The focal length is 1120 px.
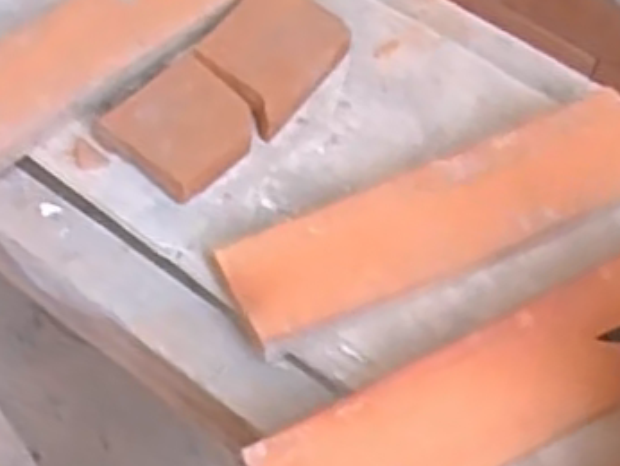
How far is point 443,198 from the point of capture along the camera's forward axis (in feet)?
1.800

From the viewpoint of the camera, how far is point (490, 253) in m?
0.539

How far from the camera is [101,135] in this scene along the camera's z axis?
23.28 inches

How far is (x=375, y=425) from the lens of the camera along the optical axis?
0.485 m

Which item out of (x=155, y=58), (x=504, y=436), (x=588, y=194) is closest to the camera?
(x=504, y=436)

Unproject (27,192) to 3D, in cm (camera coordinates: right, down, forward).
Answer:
(-15.0, -2.2, 59.2)

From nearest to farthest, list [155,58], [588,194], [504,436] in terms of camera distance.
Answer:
[504,436] < [588,194] < [155,58]

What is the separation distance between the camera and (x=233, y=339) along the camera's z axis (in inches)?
21.04

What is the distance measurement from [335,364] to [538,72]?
0.216m

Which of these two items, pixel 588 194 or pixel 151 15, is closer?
pixel 588 194

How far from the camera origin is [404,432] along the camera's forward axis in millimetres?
485

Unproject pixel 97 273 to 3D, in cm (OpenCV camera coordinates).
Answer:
(-10.6, 2.0, 55.3)

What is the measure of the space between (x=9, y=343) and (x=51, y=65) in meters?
0.926

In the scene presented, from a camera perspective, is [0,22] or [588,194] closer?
[588,194]

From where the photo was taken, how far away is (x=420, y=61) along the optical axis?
62.1 centimetres

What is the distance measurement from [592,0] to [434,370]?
0.542 metres

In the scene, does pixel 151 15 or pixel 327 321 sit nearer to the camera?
pixel 327 321

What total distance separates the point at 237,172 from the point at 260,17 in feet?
0.298

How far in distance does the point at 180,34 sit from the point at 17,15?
0.102 metres

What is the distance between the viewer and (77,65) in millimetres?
597

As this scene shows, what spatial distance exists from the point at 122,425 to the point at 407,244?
105.1cm

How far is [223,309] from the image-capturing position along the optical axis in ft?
1.774

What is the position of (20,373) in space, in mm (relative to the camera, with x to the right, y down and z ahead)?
(-386, 187, 1470)
